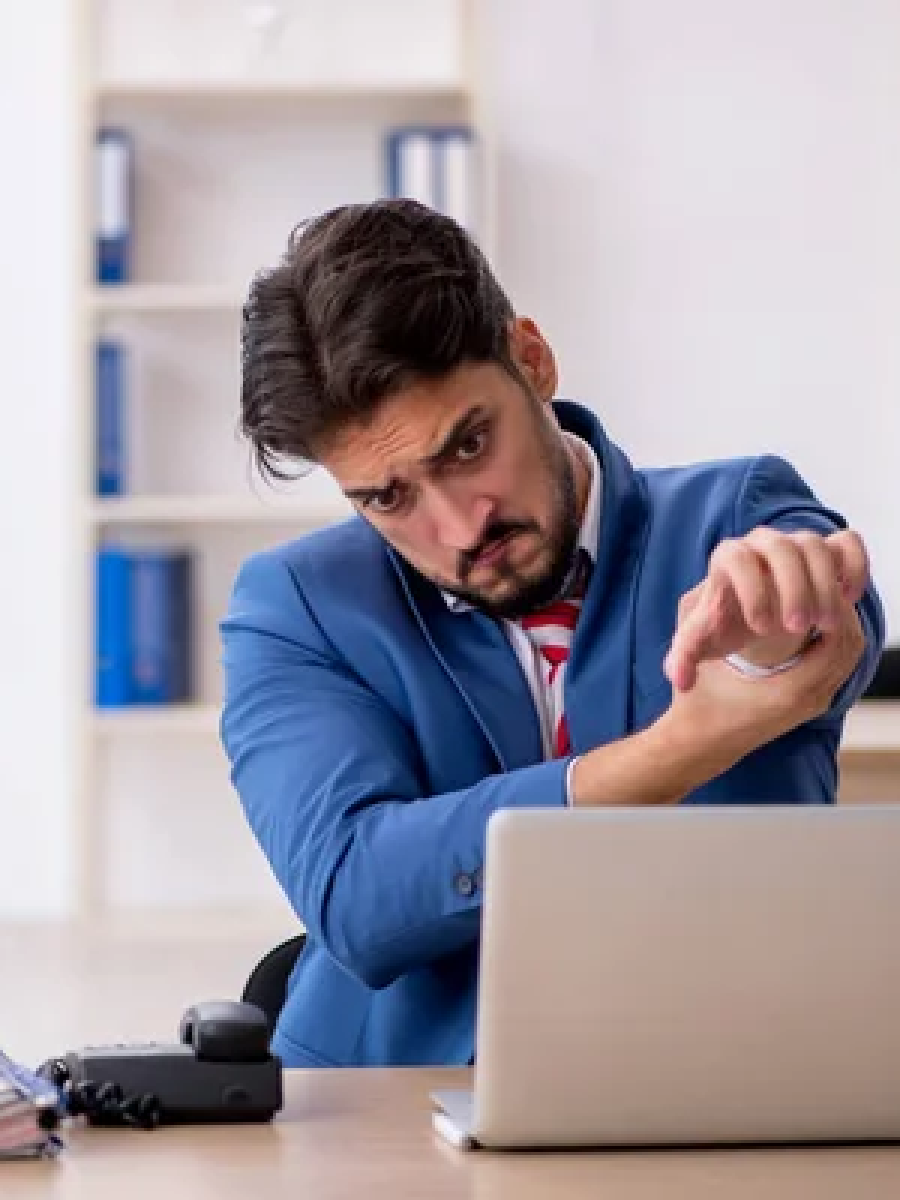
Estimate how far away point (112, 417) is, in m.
8.657
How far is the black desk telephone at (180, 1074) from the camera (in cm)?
351.3
